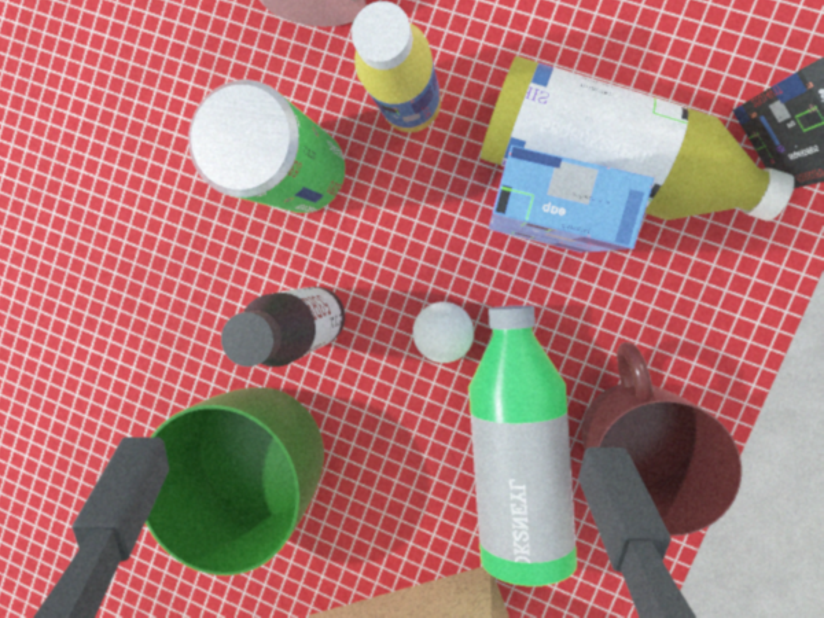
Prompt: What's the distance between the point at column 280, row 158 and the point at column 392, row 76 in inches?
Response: 3.0

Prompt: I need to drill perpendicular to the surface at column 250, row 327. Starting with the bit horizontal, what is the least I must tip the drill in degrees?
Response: 90

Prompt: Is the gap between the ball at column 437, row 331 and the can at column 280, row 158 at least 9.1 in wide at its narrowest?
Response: no

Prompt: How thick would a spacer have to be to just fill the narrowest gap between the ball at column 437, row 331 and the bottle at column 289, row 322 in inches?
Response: 2.2

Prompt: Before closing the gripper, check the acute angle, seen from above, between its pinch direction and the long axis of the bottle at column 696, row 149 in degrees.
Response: 18

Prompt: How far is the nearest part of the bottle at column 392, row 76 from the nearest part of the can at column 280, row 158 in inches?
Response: 1.6

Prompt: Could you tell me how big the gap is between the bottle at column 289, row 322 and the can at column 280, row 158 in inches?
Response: 2.2

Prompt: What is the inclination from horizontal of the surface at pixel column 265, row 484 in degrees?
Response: 0

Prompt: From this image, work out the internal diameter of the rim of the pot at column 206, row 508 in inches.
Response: 4.3

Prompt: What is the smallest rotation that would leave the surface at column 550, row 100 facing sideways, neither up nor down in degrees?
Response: 81

